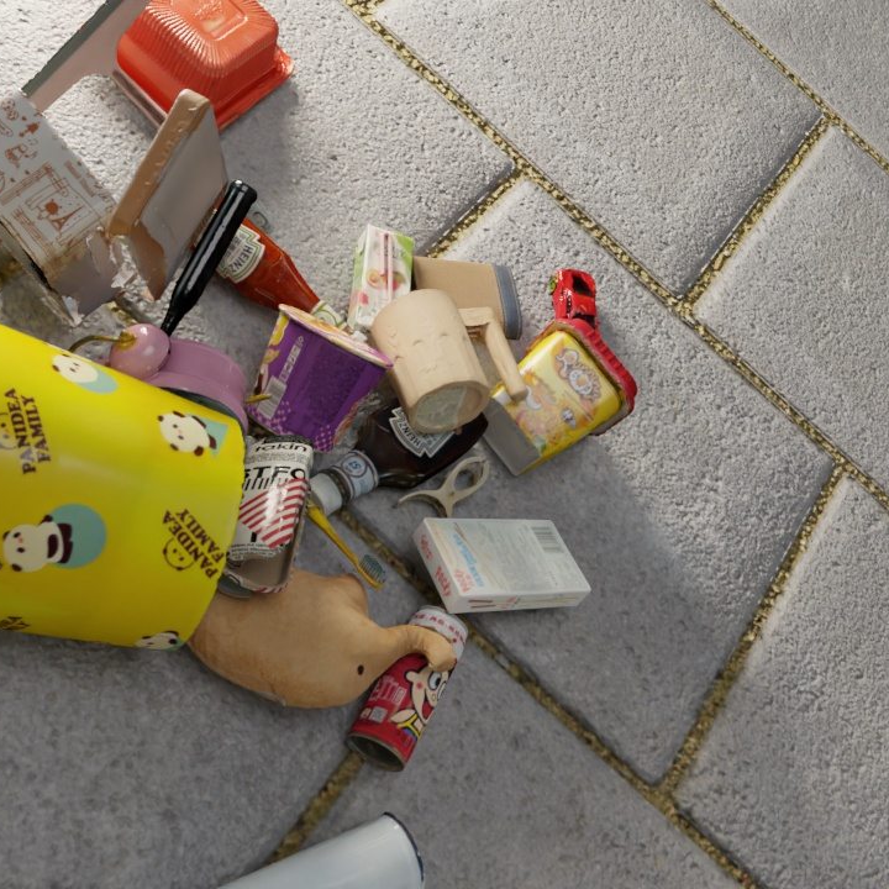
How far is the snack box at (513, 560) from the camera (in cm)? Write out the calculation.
Edges: (425, 565), (578, 565)
Physical span across the view ~ 13.7 cm
Apparent span = 578 - 425 = 153 px
Focal length ~ 1130 px
Distance from the camera = focal length * physical span / apparent span = 1130 * 13.7 / 153 = 101.2 cm
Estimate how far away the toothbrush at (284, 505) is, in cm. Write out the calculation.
Edges: (249, 444), (381, 587)
Physical span across the view ~ 16.5 cm
Apparent span = sqrt((381 - 249)**2 + (587 - 444)**2) = 195 px
Distance from the camera = focal length * physical span / apparent span = 1130 * 16.5 / 195 = 95.6 cm
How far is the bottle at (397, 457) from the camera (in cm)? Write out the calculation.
Edges: (330, 514), (481, 414)
Physical span across the view ~ 16.6 cm
Apparent span = sqrt((481 - 330)**2 + (514 - 414)**2) = 181 px
Distance from the camera = focal length * physical span / apparent span = 1130 * 16.6 / 181 = 103.6 cm
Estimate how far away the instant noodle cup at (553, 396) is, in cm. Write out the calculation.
Edges: (494, 450), (599, 362)
Physical span across the view ~ 13.2 cm
Apparent span = sqrt((599 - 494)**2 + (450 - 362)**2) = 137 px
Distance from the camera = focal length * physical span / apparent span = 1130 * 13.2 / 137 = 108.9 cm
